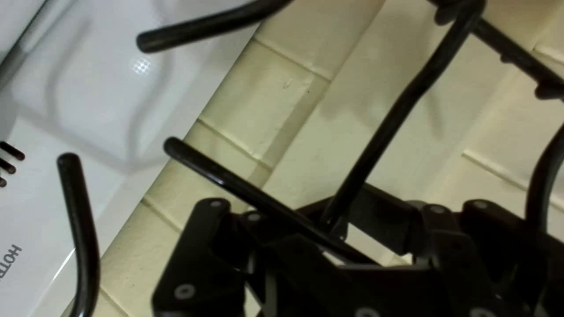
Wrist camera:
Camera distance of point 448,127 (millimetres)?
The range from the camera to point 448,127 is 215 mm.
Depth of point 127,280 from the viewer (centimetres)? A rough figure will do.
The estimated depth of point 127,280 from the camera is 27 cm.
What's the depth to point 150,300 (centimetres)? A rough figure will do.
Point 150,300 lies at roughly 8 cm from the camera.
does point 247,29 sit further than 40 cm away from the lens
No
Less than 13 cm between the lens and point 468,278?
Yes
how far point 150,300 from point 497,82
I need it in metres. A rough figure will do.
From point 150,300 to point 497,82 it is 0.23 m.
